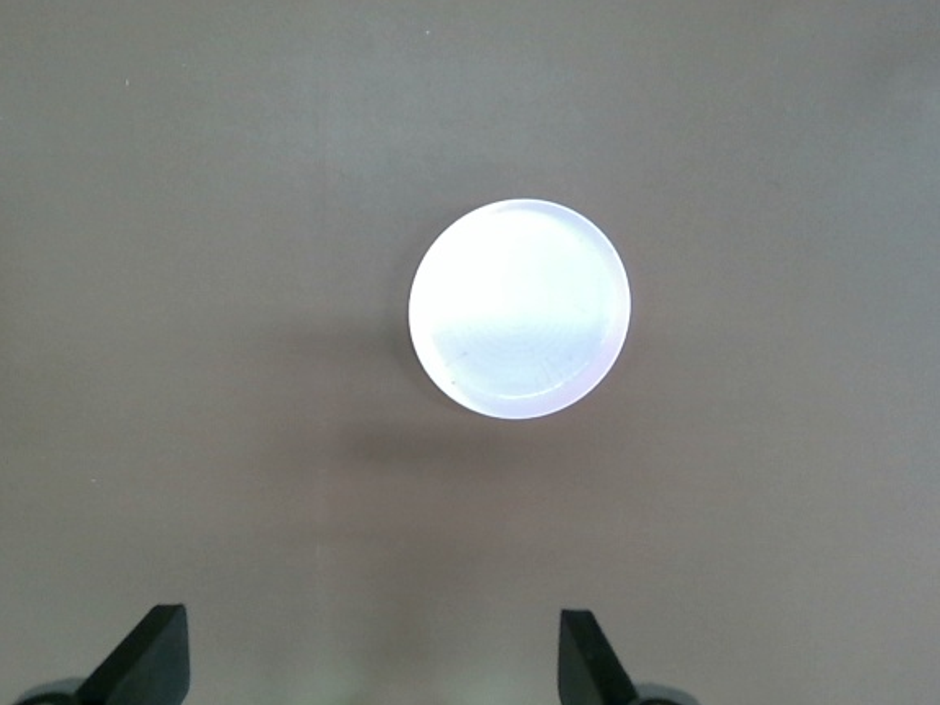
Question: gripper to the white plate seen at (x=520, y=296): go left or go right?
Answer: right

Question: Is moving up or moving down in the wrist cam view what aims the gripper at the white plate seen at (x=520, y=296)?
Answer: up

Question: 90 cm forward along the gripper axis — would that still leave it short of the white plate seen at (x=520, y=296)?
Answer: No.

